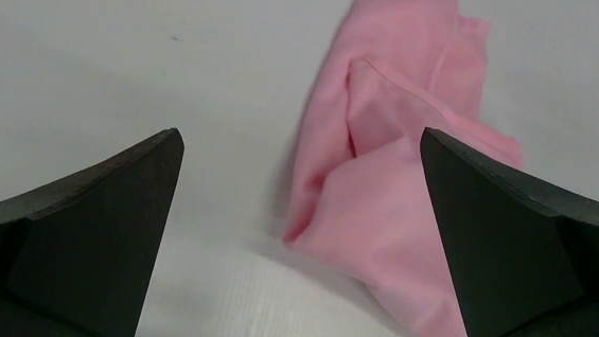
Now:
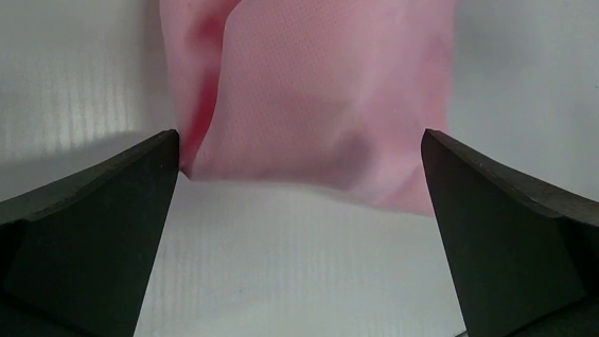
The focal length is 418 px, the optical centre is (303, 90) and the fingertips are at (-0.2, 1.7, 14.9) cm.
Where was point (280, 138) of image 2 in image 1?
[342, 242]
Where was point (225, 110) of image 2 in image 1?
[316, 220]
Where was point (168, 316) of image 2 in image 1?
out of view
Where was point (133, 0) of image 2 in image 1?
[281, 162]
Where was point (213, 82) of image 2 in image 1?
[313, 208]
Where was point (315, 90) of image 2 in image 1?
[367, 220]
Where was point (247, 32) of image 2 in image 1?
[337, 182]
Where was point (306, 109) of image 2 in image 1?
[361, 230]
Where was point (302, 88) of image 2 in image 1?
[360, 217]
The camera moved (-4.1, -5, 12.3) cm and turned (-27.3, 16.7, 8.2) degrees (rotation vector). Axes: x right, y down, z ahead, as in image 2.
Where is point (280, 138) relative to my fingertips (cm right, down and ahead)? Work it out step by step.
Same point in image 1: (342, 242)
Lens distortion: small
Without the rotation = (342, 242) rotated by (27.3, -16.7, -8.2) degrees = (225, 38)
Shift in y = 38 - 138 = -100 px
Pixels from centre = 38 - 90 = -52 px
Depth = (focal length × move down - pixels from centre × move ahead) / shift = (418 × (-5) - (-52) × 12.3) / (-100) = (-2090 - (-639.6)) / (-100) = -1450.4 / (-100) = 14.5 cm
Right of the camera = (x - centre x) × depth / focal length = (280 - 303) × 14.5 / 418 = -0.8 cm
Down from the camera = (y - centre y) × depth / focal length = (138 - 90) × 14.5 / 418 = 1.7 cm
From the fingertips = (right, down, depth) - fingertips = (-0.8, 1.7, 14.5) - (-0.2, 1.7, 14.9) = (-0.6, 0.0, -0.4) cm
Between the fingers? yes
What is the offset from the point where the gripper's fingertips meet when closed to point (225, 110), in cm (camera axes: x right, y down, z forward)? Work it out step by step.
Same point in image 1: (316, 220)
Lens distortion: small
Without the rotation = (316, 220) rotated by (27.3, -16.7, -8.2) degrees = (195, 22)
Shift in y = 22 - 110 = -88 px
Pixels from centre = 22 - 90 = -68 px
Depth = (focal length × move down - pixels from centre × move ahead) / shift = (418 × (-5) - (-68) × 12.3) / (-88) = (-2090 - (-836.4)) / (-88) = -1253.6 / (-88) = 14.2 cm
Right of the camera = (x - centre x) × depth / focal length = (225 - 303) × 14.2 / 418 = -2.6 cm
Down from the camera = (y - centre y) × depth / focal length = (110 - 90) × 14.2 / 418 = 0.7 cm
From the fingertips = (right, down, depth) - fingertips = (-2.6, 0.7, 14.2) - (-0.2, 1.7, 14.9) = (-2.4, -1.0, -0.7) cm
Between the fingers? maybe
